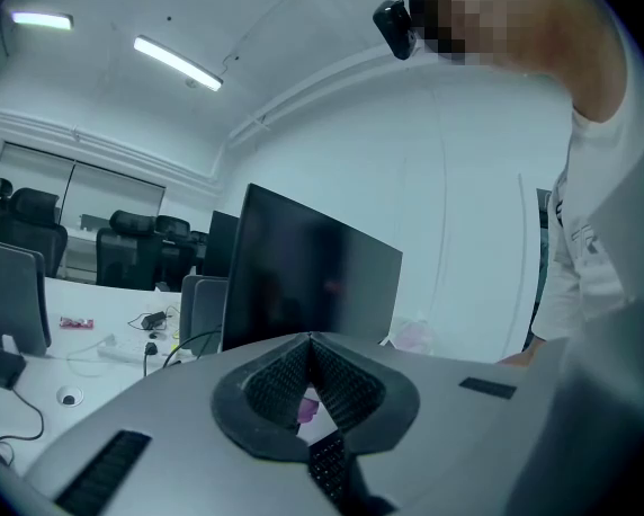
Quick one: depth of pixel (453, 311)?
2.9 feet
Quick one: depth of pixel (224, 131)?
8.3 feet
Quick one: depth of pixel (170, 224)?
3.5 feet
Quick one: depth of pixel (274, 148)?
7.2 feet
